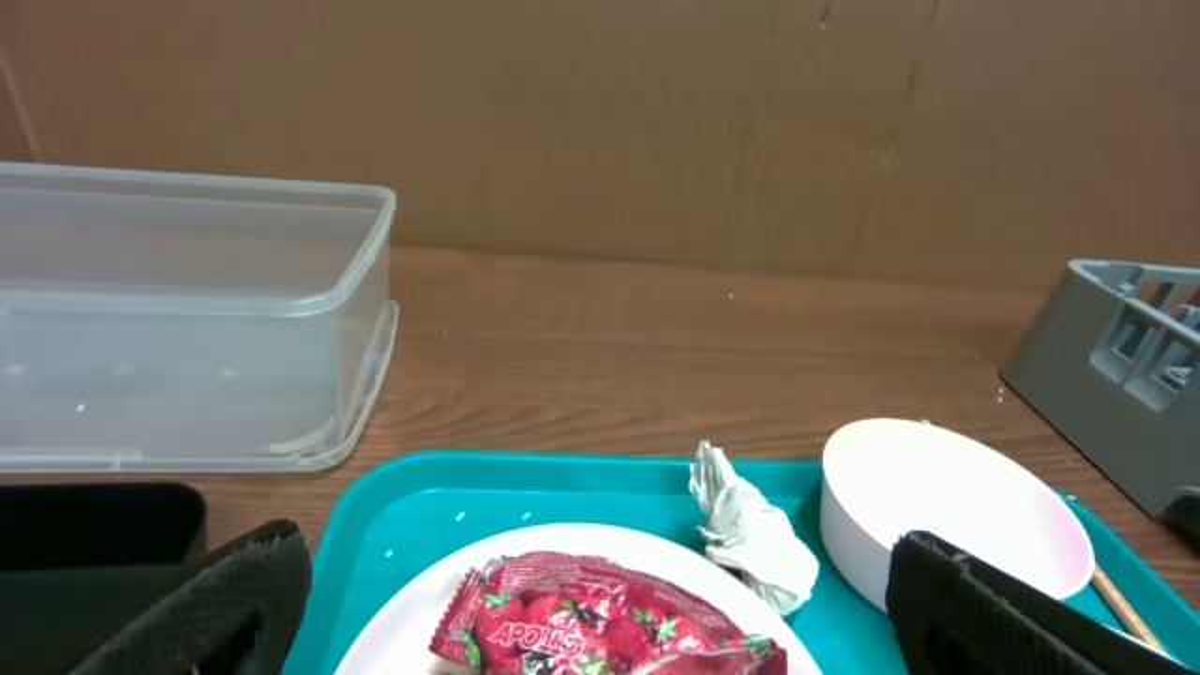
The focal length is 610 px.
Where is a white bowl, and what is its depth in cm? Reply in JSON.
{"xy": [914, 477], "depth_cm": 33.8}
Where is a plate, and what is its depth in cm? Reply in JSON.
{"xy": [630, 544], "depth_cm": 28.1}
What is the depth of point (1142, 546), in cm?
34.9
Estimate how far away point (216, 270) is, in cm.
42.9
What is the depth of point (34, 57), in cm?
49.9
